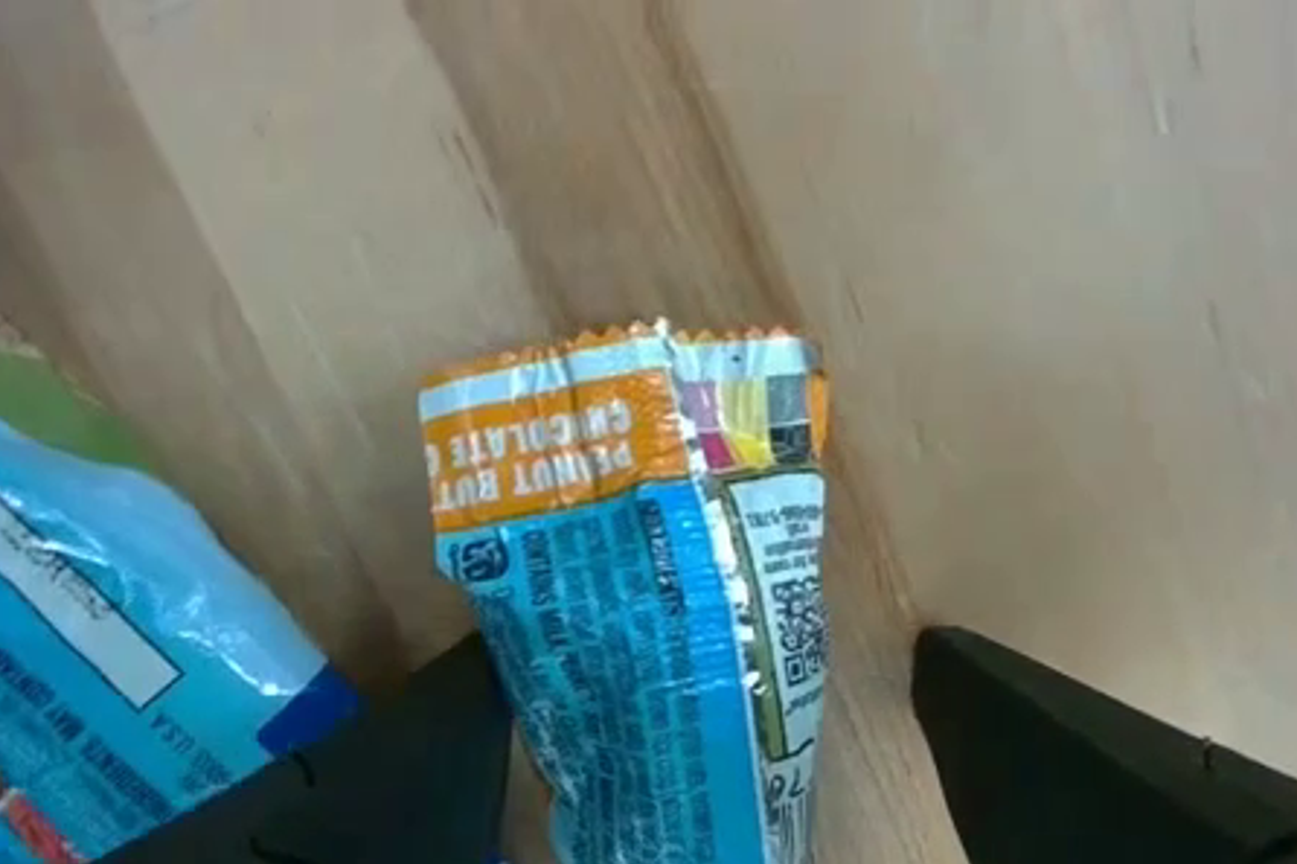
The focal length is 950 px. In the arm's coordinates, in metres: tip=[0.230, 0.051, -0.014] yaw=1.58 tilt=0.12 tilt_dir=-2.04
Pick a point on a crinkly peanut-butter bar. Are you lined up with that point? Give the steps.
Crinkly peanut-butter bar: pixel (661, 638)
Going straight down, the gripper lands at: (745, 673)
Gap right in the picture ≈ -0.008 m
Gap up in the picture ≈ 0.014 m
Picture right, in the arm's axes = (cos(yaw), sin(yaw)) = (cos(1.58), sin(1.58)) = (-0.009, 1.000)
Picture up, in the arm's axes = (-sin(yaw), cos(yaw)) = (-1.000, -0.009)
Move = gap right × picture right + gap up × picture up = -0.008 × (-0.009, 1.000) + 0.014 × (-1.000, -0.009) = (-0.014, -0.008) m
New position = tip + move = (0.230, 0.051) + (-0.014, -0.008) = (0.216, 0.043) m
Length of the move = √((-0.014)² + (-0.008)²) = 0.016 m
Lined up (within 0.02 m)? 0.016 < 0.02, so yes
